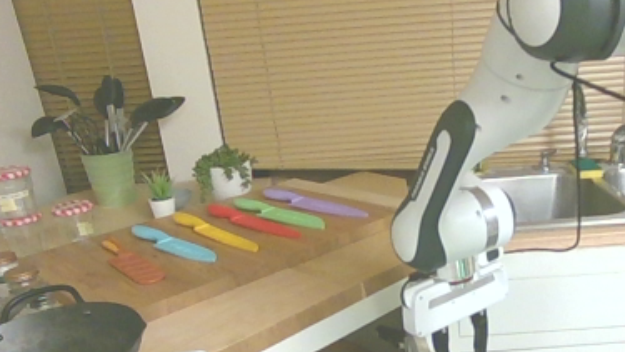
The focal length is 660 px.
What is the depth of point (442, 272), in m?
1.015
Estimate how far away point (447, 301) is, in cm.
103.7
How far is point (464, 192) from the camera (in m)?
0.920
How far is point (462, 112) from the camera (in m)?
0.763
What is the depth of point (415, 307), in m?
1.002
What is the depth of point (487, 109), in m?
0.750
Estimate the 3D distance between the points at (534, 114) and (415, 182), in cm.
17.9
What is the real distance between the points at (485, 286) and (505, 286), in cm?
4.4
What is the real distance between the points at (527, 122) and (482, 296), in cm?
38.9
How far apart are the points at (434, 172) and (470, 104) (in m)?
0.097
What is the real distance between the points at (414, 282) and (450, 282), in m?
0.061
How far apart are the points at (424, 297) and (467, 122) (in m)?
0.331
